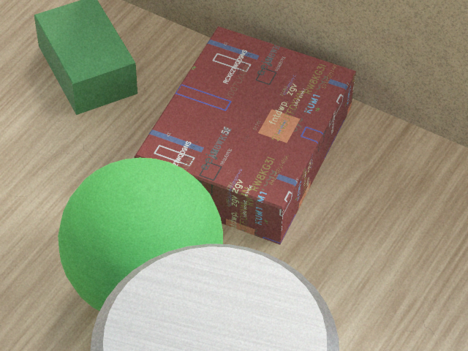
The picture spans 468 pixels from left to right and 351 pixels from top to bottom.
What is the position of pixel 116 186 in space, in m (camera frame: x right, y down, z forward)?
(-0.043, 0.004, 0.462)

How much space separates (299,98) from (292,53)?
1.06 inches

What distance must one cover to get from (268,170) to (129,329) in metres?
0.161

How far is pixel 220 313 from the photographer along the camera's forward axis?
0.373 metres

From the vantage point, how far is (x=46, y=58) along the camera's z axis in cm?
58.6

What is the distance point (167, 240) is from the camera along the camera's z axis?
455 millimetres

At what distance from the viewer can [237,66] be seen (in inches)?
21.72

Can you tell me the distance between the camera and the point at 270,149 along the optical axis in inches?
20.56

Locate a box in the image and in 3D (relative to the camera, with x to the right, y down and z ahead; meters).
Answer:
[253,128], at (0.008, -0.020, 0.529)

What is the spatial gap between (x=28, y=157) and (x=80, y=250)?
103 mm

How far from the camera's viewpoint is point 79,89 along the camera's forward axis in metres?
0.555

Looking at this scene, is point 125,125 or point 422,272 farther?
point 125,125

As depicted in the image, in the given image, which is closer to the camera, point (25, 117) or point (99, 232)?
point (99, 232)

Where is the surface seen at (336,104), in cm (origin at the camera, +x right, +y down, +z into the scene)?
(4.4, -3.1, 53.9)

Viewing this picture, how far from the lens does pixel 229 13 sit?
0.580m

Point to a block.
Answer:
(86, 55)

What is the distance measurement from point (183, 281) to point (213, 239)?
0.091m

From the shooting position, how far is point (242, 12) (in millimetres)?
574

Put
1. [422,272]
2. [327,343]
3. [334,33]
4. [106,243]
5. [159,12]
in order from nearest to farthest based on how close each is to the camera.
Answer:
[327,343] < [106,243] < [422,272] < [334,33] < [159,12]
